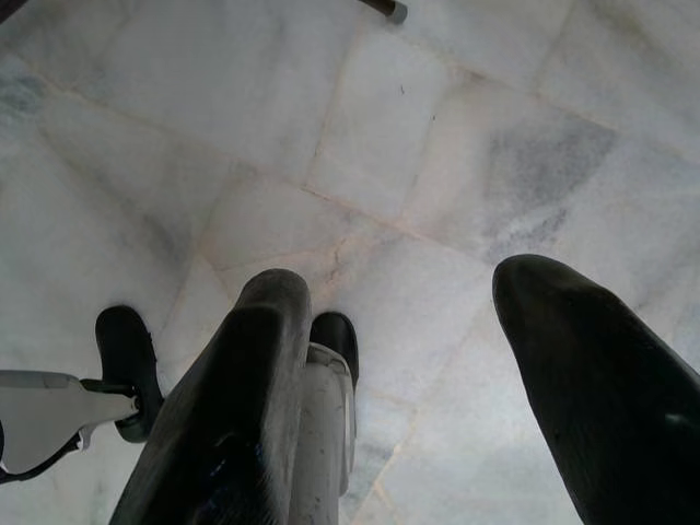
est. distance the point at 314,81 to the point at 343,200 (centimeters) = 17.9
the point at 314,81 depth from viewpoint (centimeters) = 63.7
the point at 299,266 → the point at 171,232 length (centimeters) = 19.4
depth of the point at 171,232 (centimeters) = 63.9
Euclidean distance the point at 74,88 to the point at 259,228 (centimeters) = 34.6
estimated depth of the point at 74,88 (centimeters) = 64.5
